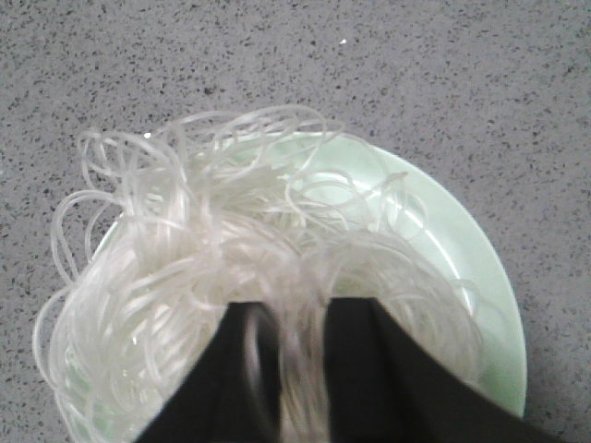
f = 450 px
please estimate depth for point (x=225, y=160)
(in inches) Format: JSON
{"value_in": 7.3}
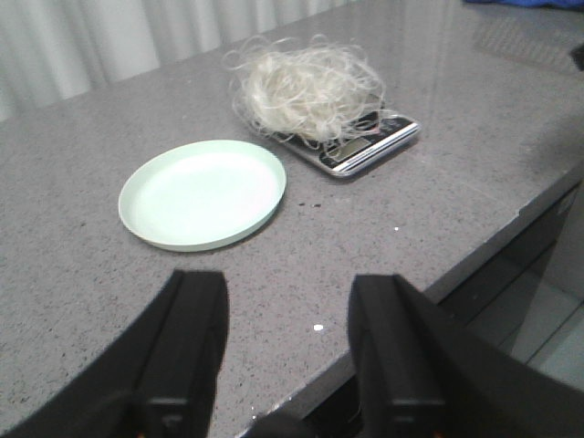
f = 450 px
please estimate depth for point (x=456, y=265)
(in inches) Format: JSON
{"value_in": 16.1}
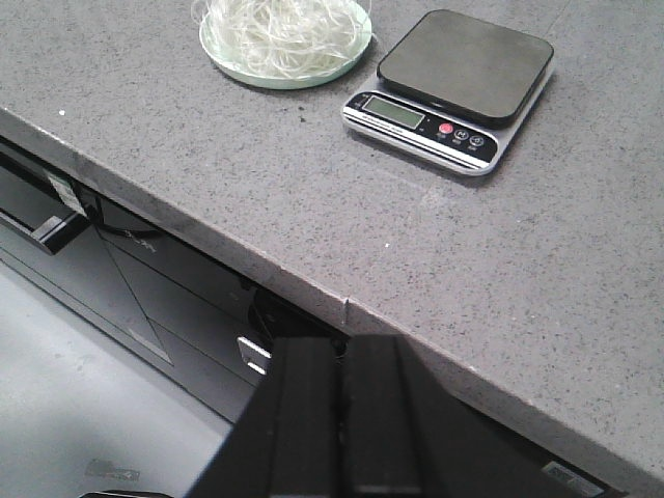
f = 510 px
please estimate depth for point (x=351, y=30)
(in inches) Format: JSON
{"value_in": 20.3}
